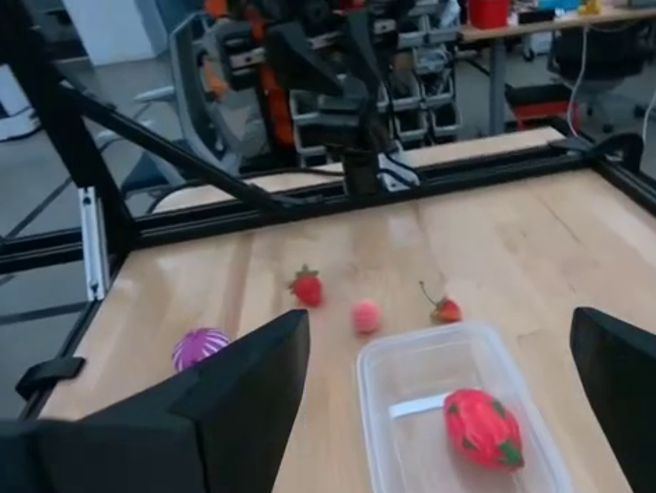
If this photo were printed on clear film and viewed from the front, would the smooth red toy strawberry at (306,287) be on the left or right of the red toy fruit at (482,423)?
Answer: Left
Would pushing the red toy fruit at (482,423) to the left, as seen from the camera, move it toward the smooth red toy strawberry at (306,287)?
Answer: Yes
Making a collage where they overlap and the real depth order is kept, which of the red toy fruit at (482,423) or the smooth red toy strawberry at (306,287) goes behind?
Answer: The smooth red toy strawberry
